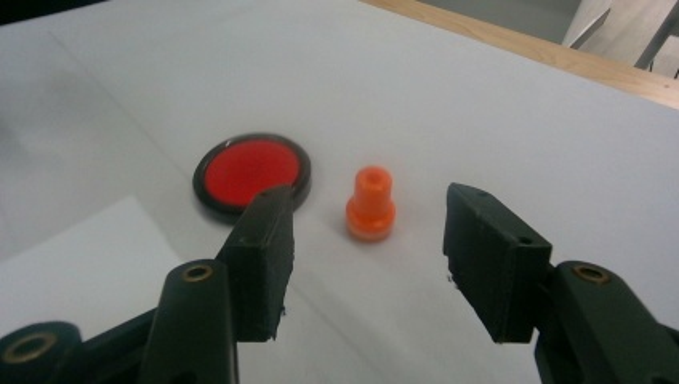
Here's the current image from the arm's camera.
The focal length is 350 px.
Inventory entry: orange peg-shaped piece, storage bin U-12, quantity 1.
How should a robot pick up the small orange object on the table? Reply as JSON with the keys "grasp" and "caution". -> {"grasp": "close the jaws gently on opposite sides of its body", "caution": "avoid knocking it over or bumping the red disc beside it"}
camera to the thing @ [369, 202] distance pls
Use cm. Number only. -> 16.9
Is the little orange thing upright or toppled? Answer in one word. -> Upright
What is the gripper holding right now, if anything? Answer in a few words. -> Nothing, its jaws are empty
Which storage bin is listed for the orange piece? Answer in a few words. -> Bin U-12
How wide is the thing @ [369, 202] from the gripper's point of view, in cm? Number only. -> 2.5
